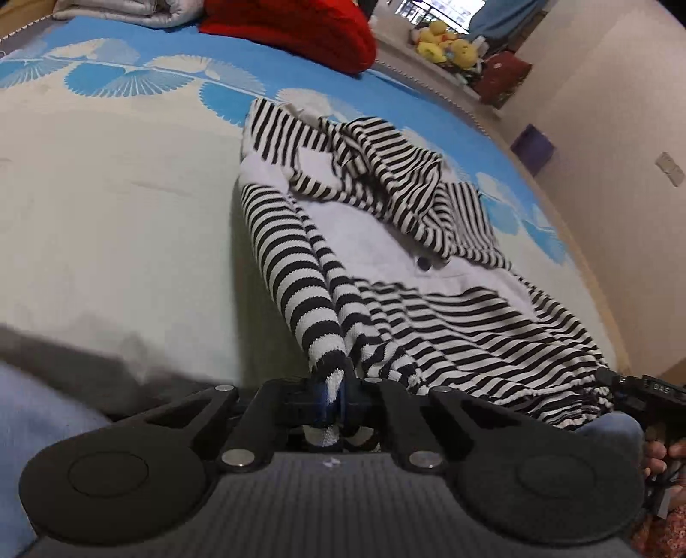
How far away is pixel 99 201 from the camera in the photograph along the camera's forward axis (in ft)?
0.873

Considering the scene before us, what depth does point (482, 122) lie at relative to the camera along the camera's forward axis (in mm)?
1430

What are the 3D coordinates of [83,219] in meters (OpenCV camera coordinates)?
(-0.256, -0.070, 0.247)

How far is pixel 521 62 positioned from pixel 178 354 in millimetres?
1946

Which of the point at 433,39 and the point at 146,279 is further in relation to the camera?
the point at 433,39

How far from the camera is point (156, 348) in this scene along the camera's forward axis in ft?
0.751

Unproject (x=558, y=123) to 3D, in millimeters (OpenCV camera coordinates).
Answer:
(1234, -899, 1252)

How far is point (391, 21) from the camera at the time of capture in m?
1.195

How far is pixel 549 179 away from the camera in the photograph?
1.346m

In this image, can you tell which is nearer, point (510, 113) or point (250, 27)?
point (250, 27)

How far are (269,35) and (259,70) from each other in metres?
0.262

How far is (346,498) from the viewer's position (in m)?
0.049

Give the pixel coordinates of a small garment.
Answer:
(429,258)

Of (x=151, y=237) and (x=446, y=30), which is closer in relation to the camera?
(x=151, y=237)

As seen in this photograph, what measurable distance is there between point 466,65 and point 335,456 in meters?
1.880

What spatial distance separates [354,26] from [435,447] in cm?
104.5

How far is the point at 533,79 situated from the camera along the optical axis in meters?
1.243

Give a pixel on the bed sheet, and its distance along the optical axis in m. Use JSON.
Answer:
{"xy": [107, 215], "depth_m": 0.264}

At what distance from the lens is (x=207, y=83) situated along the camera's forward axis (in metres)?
0.487
